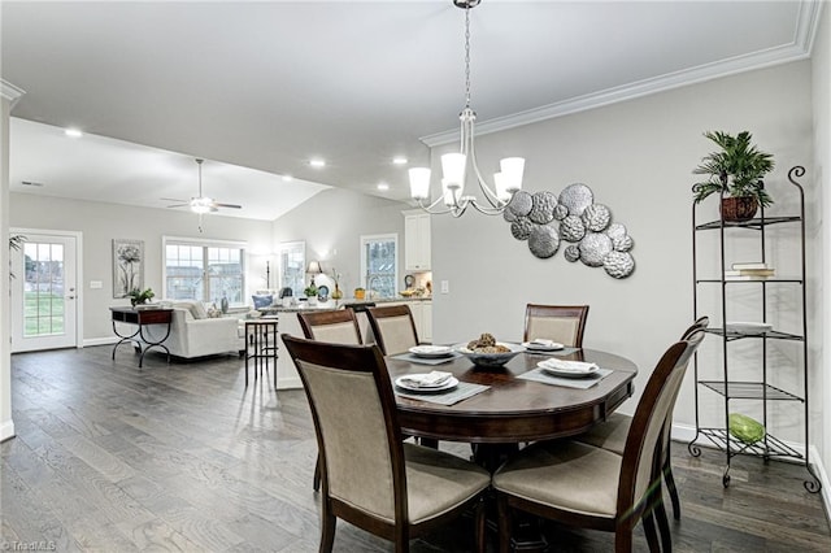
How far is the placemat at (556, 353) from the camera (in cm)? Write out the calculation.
Opposite edges: (524, 352), (579, 352)
Real size ≈ 31.4 cm
Size in pixels = 579 - 524 = 55 px
Focal length ≈ 460 px
Depth = focal length * real size / size in pixels = 460 * 31.4 / 55 = 262.6 cm
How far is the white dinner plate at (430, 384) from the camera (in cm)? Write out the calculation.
Opposite edges: (394, 382), (458, 382)
Real size ≈ 23.9 cm
Size in pixels = 458 - 394 = 64 px
Depth = focal length * real size / size in pixels = 460 * 23.9 / 64 = 171.8 cm
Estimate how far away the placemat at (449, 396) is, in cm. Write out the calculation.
Opposite edges: (399, 397), (488, 386)
Real size ≈ 33.1 cm
Size in pixels = sqrt((488 - 399)^2 + (397 - 386)^2) = 90 px
Depth = focal length * real size / size in pixels = 460 * 33.1 / 90 = 169.2 cm
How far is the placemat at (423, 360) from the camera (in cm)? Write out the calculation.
Opposite edges: (389, 357), (453, 360)
Real size ≈ 33.8 cm
Size in pixels = sqrt((453 - 389)^2 + (360 - 357)^2) = 64 px
Depth = focal length * real size / size in pixels = 460 * 33.8 / 64 = 242.9 cm
